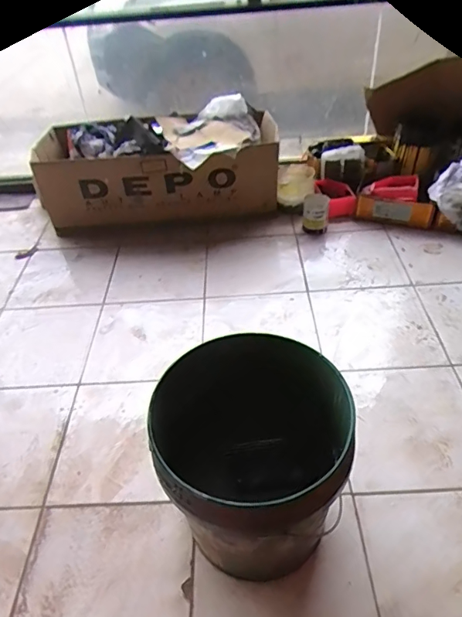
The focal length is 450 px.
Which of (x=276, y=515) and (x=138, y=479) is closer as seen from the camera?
(x=276, y=515)

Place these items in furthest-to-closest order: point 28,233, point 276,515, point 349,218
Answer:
point 28,233 > point 349,218 > point 276,515

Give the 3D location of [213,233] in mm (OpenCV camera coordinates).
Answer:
(-60, -258, 1574)

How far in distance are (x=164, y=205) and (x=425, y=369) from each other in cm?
101.9

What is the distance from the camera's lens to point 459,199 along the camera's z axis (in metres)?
1.408

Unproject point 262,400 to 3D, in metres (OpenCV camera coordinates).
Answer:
(0.049, 0.146, 0.718)

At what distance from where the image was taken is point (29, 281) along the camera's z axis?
149.8 cm

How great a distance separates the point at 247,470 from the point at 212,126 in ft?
4.434

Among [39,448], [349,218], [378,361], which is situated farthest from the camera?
[349,218]

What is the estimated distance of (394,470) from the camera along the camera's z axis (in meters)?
0.898

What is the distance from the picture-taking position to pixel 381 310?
1.245 meters

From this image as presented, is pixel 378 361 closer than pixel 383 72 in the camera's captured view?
Yes

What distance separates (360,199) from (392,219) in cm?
12.6

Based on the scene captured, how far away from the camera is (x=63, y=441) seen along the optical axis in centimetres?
100.7

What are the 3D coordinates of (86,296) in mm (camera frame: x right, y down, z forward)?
(-444, -37, 1402)

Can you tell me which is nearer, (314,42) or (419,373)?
(419,373)

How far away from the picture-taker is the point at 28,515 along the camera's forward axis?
891mm

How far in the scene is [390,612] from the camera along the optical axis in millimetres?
731

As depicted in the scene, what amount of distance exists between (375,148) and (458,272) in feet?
2.199

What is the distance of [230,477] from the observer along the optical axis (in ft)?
2.285

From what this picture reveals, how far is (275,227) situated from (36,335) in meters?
0.848

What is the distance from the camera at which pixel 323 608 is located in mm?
743

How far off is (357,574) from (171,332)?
2.327 ft
